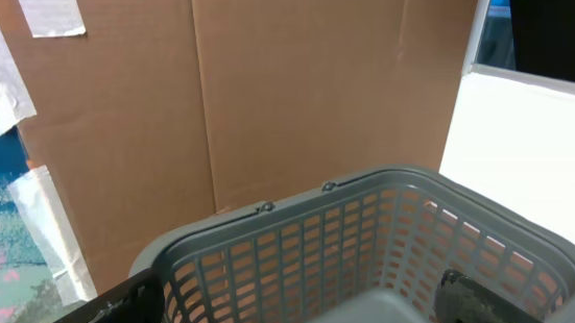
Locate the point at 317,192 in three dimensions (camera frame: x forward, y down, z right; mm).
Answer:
(457, 42, 41)

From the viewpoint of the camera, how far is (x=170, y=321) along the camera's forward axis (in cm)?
35.9

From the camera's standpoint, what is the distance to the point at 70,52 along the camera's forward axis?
366mm

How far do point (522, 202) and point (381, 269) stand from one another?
0.387 m

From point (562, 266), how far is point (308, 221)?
294 millimetres

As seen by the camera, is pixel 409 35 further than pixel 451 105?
No

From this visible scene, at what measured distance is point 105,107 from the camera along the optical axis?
404 millimetres

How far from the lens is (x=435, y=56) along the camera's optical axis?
0.677 metres

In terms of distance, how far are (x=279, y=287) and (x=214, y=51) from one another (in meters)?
0.325

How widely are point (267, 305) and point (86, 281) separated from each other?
10.25 inches

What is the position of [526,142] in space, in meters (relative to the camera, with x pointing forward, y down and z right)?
(0.683, -0.040, 0.496)

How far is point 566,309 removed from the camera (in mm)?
288

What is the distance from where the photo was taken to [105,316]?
72mm

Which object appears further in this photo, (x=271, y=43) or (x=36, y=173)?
(x=271, y=43)

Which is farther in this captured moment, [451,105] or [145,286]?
[451,105]

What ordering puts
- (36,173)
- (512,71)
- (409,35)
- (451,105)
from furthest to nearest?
(451,105)
(512,71)
(409,35)
(36,173)

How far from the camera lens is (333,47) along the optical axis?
53.7 centimetres

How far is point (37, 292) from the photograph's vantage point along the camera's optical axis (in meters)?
0.460

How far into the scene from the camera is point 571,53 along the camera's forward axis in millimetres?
612

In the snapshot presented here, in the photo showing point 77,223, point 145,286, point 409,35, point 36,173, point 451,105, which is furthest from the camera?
point 451,105

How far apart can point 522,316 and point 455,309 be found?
19 millimetres

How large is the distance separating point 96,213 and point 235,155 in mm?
201

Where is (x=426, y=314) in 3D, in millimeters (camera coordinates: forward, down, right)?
(534, 247, 225)
